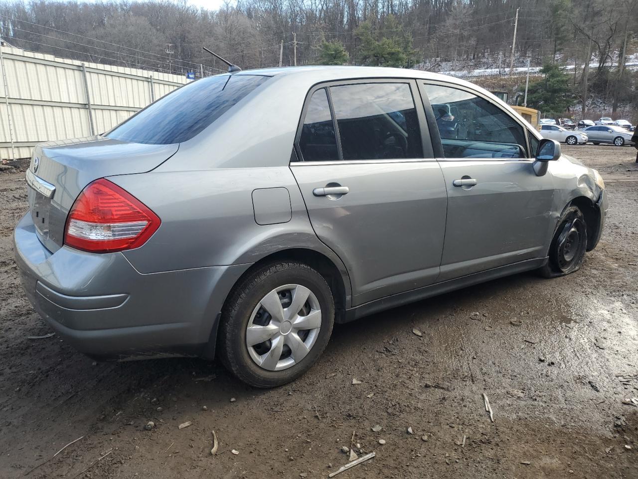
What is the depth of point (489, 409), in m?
2.485
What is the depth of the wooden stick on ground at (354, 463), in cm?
208.1
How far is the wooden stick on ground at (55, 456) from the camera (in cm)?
209.2
